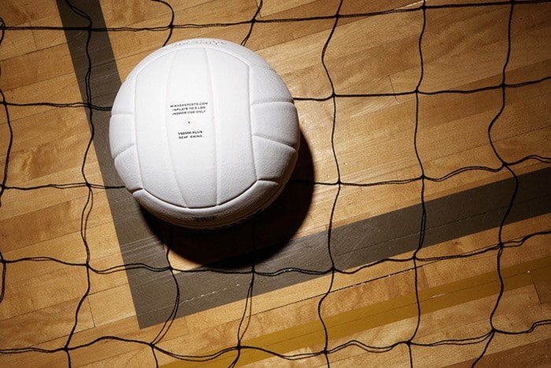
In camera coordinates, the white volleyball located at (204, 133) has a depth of 28 inches.
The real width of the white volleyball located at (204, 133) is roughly 8 inches.
